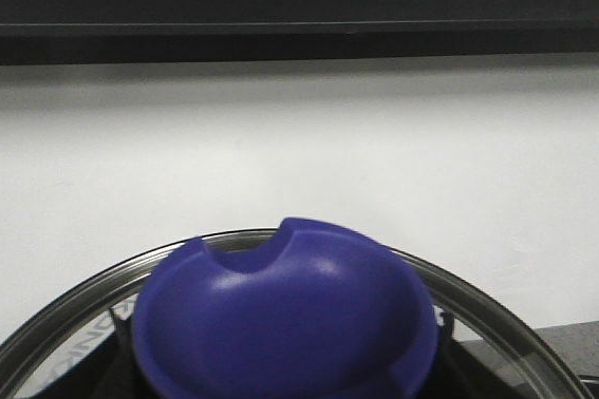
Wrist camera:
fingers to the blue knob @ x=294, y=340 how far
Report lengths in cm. 1.2
